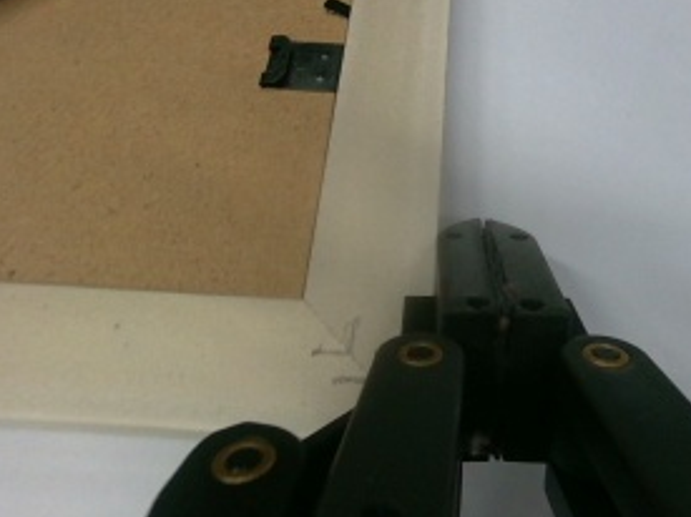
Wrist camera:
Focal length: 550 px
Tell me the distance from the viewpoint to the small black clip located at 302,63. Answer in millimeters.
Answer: 142 mm
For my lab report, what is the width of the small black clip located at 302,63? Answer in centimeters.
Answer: 1.9 cm
